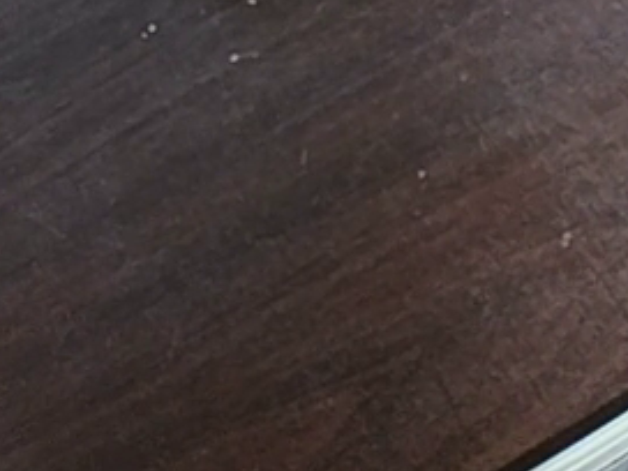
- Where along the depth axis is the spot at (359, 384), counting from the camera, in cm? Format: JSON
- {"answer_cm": 21.1}
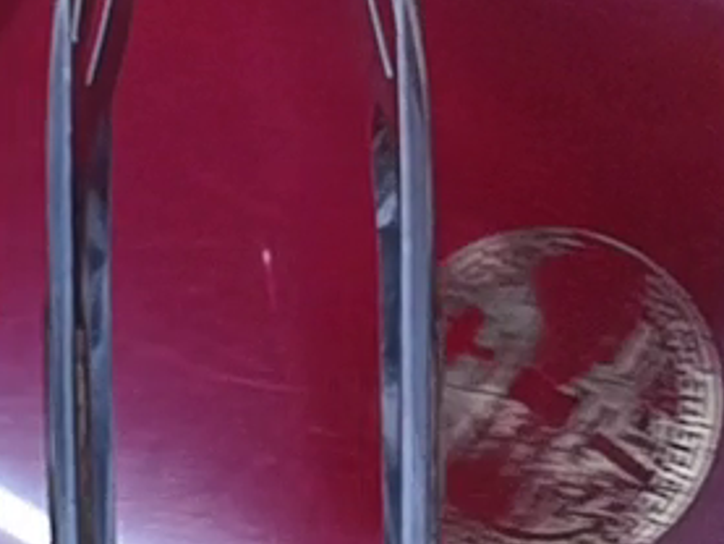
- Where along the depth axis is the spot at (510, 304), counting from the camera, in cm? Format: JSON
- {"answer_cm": 17.4}
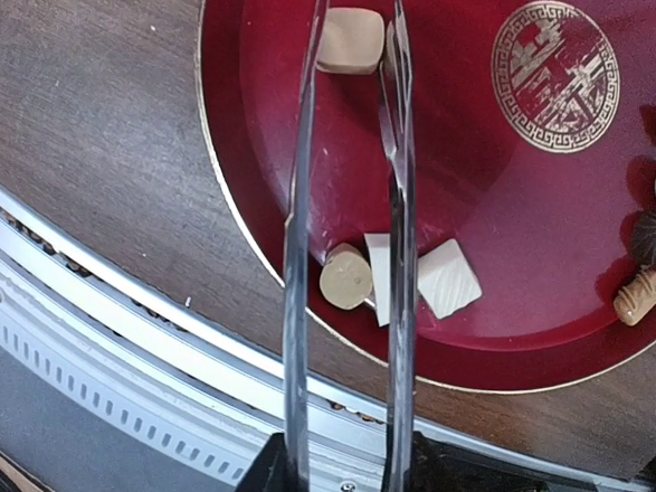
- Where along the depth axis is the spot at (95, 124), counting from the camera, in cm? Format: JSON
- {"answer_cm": 15.8}
